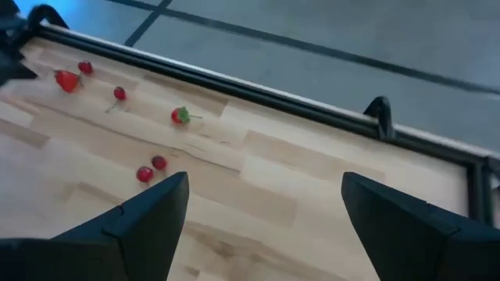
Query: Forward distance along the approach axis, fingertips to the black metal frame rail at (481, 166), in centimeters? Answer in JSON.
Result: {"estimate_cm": 24.1}
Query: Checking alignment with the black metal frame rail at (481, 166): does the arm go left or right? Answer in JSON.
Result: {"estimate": "right"}
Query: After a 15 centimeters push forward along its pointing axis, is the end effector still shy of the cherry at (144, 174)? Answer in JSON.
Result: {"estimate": true}
